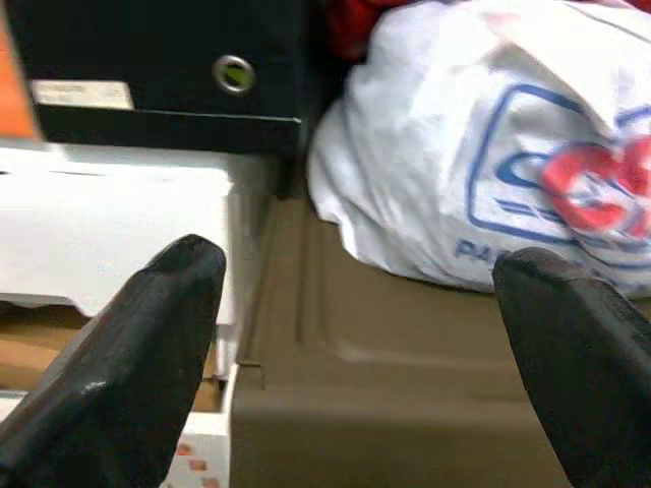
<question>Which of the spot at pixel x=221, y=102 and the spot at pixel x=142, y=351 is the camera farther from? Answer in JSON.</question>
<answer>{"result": "spot at pixel x=221, y=102"}</answer>
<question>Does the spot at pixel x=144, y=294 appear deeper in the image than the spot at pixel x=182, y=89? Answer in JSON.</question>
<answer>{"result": false}</answer>
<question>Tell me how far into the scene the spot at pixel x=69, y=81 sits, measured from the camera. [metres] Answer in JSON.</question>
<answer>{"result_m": 0.295}</answer>
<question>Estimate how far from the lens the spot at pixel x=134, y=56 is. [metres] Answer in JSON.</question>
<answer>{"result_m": 0.282}</answer>
